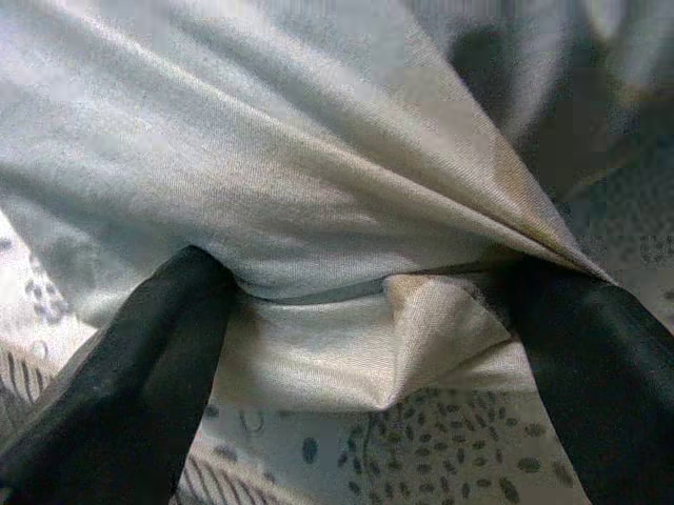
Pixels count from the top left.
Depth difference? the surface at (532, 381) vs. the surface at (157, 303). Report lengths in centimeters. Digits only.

3

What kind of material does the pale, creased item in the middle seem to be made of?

Fabric

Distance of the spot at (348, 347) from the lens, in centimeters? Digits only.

9

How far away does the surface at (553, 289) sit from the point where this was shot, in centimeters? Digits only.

8

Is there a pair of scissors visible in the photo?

No, there isn't.

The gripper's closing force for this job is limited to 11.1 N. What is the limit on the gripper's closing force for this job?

The closing force is limited to 11.1 N.

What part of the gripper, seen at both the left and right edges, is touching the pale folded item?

Fingers

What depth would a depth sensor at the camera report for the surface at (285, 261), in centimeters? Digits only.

8

